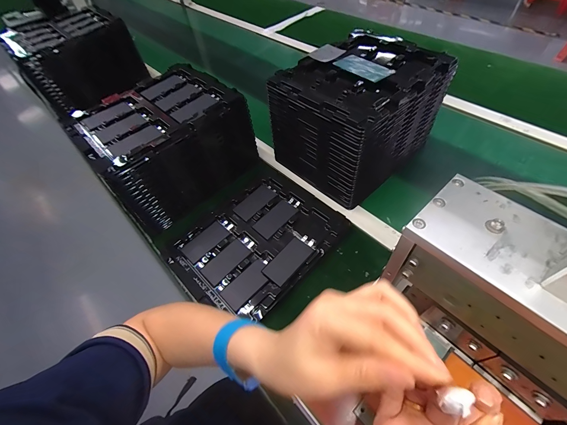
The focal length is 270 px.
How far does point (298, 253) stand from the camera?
450 millimetres

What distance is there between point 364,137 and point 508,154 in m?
0.401

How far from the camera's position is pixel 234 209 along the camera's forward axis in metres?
0.532

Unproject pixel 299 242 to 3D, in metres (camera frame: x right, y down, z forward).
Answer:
(0.027, 0.050, 0.465)

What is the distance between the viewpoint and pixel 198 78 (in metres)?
0.563

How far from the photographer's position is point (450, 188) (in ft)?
0.781

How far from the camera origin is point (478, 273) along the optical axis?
7.63 inches

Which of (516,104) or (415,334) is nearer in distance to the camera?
(415,334)

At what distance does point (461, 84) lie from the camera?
2.739 feet

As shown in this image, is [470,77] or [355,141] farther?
[470,77]

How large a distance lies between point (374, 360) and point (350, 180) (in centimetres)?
34.3

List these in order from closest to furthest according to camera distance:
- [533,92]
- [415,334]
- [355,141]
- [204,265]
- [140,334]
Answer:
[415,334], [140,334], [355,141], [204,265], [533,92]

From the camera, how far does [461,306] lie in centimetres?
22.9

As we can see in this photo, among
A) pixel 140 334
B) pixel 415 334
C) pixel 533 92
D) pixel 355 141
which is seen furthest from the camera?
pixel 533 92

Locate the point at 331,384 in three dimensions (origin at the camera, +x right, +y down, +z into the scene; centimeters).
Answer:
(3.1, 11.2, 17.9)

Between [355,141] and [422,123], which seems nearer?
[355,141]

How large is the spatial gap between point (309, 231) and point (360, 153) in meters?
0.155

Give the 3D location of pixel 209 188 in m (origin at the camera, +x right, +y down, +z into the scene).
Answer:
(-0.152, -0.050, 0.564)

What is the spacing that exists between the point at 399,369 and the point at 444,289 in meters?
0.104

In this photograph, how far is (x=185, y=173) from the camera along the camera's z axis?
1.677 ft

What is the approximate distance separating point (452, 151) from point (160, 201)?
631 millimetres

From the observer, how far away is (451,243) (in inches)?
8.14

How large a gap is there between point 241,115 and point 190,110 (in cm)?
9.4
